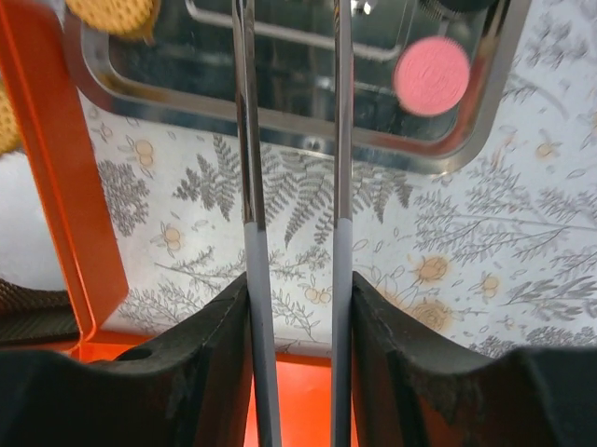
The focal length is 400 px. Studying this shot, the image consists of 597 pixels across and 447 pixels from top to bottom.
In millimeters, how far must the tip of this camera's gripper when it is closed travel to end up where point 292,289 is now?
142

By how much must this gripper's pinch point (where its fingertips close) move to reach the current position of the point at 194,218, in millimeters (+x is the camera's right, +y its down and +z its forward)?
(-71, -23, 125)

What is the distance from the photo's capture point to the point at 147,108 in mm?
246

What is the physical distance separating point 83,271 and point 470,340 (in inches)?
10.64

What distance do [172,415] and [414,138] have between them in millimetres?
237

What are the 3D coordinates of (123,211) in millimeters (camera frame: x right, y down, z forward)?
(-118, -8, 273)

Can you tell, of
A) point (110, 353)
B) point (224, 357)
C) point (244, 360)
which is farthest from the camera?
point (110, 353)

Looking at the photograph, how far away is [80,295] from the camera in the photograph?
0.760 feet

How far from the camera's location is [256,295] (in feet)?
0.40

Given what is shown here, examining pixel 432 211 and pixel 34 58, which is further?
pixel 432 211

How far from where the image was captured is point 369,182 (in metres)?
0.27

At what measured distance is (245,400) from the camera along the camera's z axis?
11.4 cm

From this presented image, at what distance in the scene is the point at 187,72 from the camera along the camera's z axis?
0.815ft

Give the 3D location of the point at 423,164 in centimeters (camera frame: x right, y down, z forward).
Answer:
(7.9, -3.7, 25.2)

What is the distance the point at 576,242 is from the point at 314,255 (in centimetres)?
18.4

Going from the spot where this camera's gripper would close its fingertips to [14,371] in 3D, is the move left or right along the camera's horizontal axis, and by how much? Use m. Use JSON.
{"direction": "left", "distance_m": 0.024}

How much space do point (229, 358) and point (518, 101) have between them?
250 mm

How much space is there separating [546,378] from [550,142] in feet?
0.91

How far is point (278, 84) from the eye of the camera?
0.25m

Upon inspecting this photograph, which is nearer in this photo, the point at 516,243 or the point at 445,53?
the point at 445,53

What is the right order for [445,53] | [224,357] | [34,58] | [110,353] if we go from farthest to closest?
[110,353] > [445,53] > [34,58] > [224,357]

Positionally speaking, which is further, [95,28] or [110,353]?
[110,353]

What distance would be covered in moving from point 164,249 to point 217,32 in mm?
145

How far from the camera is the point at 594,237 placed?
0.28 metres

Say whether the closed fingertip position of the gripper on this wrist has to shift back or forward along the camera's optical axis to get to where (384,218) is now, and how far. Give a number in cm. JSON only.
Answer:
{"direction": "forward", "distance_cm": 12.5}

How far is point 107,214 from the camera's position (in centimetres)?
27.1

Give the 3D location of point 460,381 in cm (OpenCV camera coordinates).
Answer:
(1.8, 1.7, 4.3)
